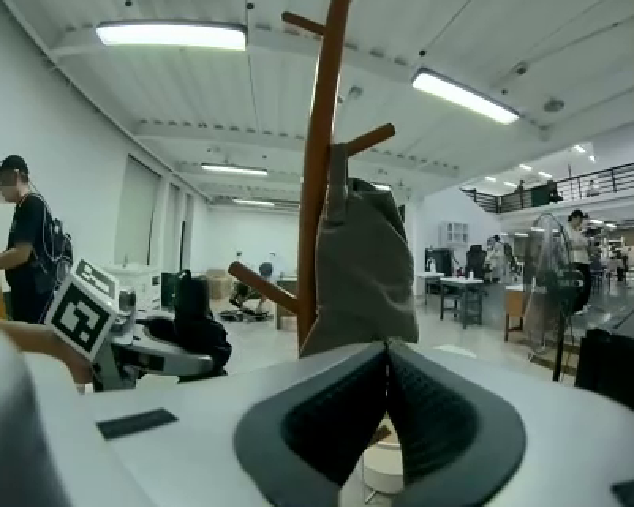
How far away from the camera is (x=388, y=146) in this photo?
3366 mm

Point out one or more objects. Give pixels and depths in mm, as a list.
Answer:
- stand (323, 116): 262 mm

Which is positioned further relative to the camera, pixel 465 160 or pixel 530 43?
pixel 465 160

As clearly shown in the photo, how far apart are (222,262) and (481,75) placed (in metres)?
5.920

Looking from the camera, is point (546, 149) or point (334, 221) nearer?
point (334, 221)

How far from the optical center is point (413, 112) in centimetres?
236.1

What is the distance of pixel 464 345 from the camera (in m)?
2.640

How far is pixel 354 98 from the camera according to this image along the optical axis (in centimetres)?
231.1

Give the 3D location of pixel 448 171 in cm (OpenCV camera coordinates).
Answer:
(237.0, -153.3, 377.4)

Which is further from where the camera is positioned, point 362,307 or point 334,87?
point 334,87

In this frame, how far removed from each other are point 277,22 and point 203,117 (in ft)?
6.626

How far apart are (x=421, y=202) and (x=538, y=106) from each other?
3.070 m

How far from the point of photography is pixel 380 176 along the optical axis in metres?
4.387

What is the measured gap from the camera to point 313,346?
0.679ft

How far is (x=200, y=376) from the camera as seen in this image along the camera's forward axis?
0.863 feet

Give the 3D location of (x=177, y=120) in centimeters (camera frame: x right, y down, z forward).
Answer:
(-209.9, -180.2, 310.9)

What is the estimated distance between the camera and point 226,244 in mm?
5735

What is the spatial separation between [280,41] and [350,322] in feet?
7.232
